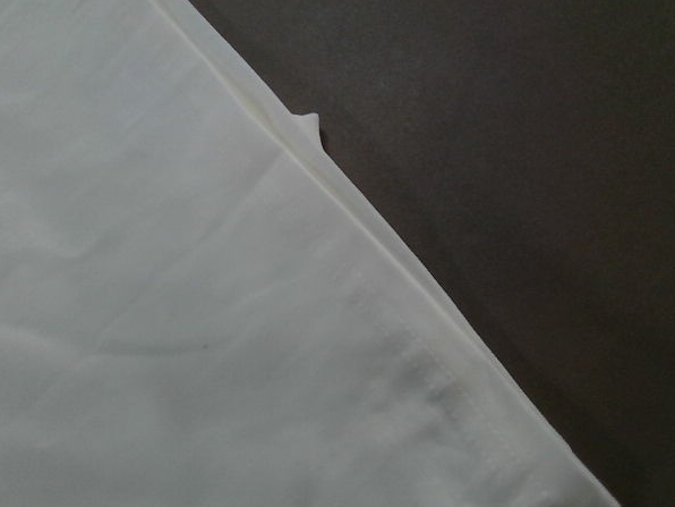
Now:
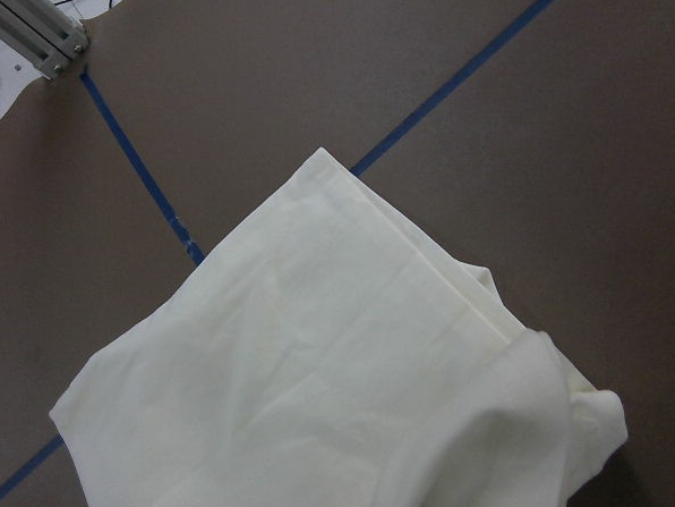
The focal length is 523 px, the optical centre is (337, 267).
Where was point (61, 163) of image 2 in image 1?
out of view
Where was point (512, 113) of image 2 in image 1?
out of view
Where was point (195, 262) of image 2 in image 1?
out of view
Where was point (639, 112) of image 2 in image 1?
out of view
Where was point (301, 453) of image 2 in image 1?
out of view
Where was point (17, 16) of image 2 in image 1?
out of view
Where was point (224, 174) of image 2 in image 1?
out of view
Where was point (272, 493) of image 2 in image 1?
out of view
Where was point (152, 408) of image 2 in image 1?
out of view
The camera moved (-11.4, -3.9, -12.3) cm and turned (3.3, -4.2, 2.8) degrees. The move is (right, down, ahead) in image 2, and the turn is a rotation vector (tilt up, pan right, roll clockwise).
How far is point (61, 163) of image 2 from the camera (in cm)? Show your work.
In image 1: out of view, so can't triangulate
Depth by eye ≈ 55.1 cm
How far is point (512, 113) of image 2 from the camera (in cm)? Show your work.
In image 1: out of view, so can't triangulate
Depth by eye ≈ 37.4 cm
